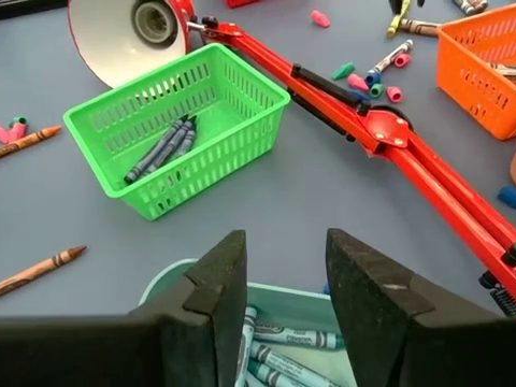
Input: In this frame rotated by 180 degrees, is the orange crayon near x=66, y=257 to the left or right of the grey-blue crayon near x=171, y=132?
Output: Right.
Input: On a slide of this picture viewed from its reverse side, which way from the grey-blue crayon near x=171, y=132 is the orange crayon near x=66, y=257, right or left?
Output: Right.
